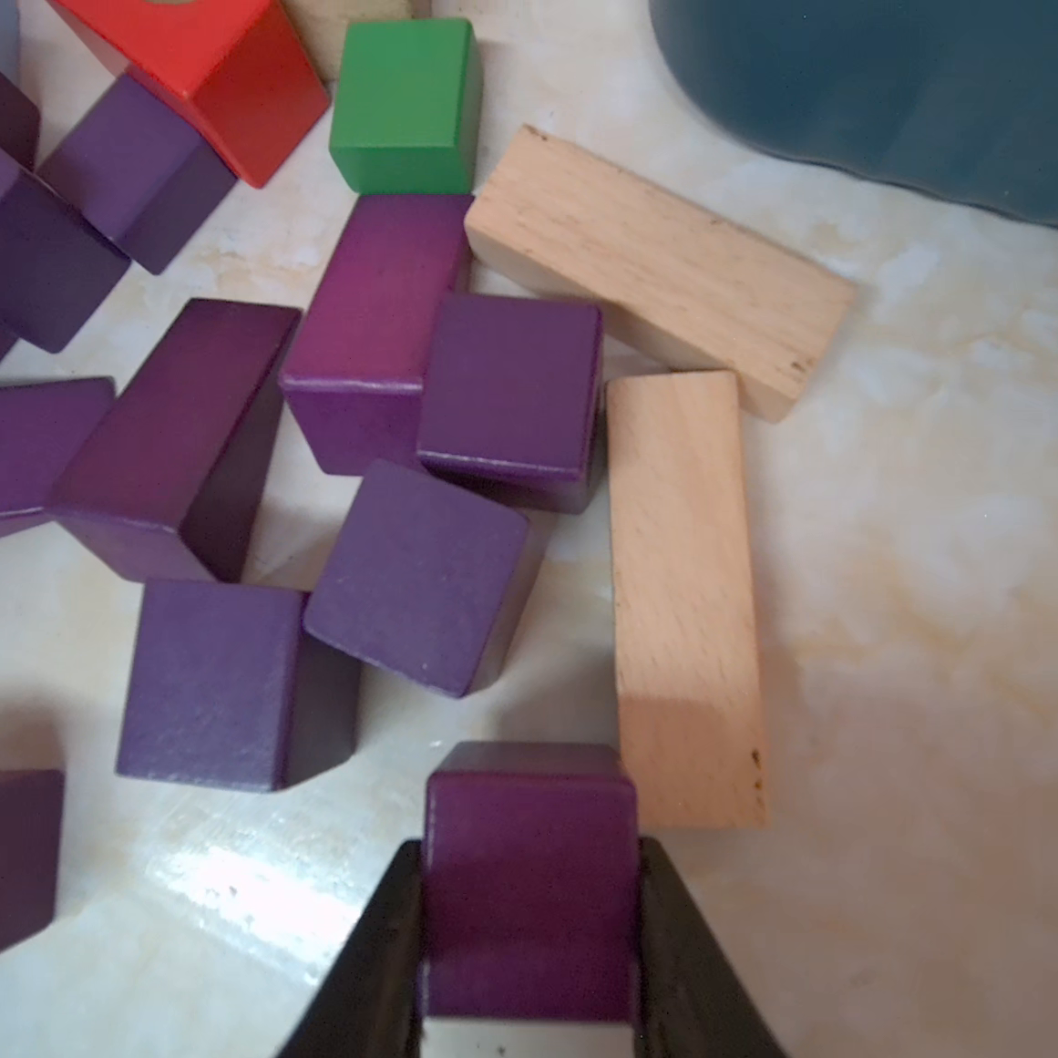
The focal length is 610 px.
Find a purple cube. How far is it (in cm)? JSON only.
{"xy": [356, 362], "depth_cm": 11.5}
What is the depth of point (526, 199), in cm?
12.6
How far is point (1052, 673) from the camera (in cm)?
11.3
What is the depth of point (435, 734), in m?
0.124
